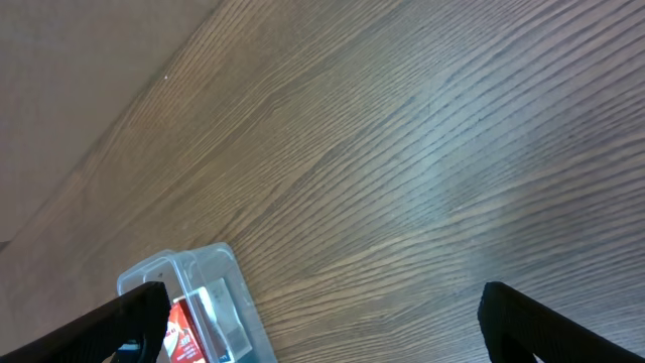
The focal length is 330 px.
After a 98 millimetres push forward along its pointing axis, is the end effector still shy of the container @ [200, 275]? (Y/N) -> Y
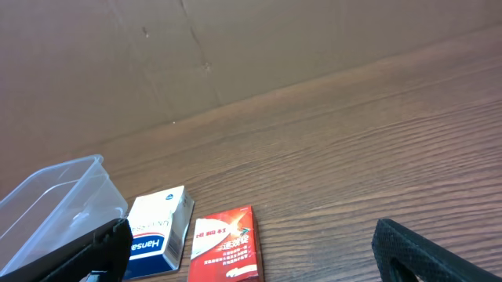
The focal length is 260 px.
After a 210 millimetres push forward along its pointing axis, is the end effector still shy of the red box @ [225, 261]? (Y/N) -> N
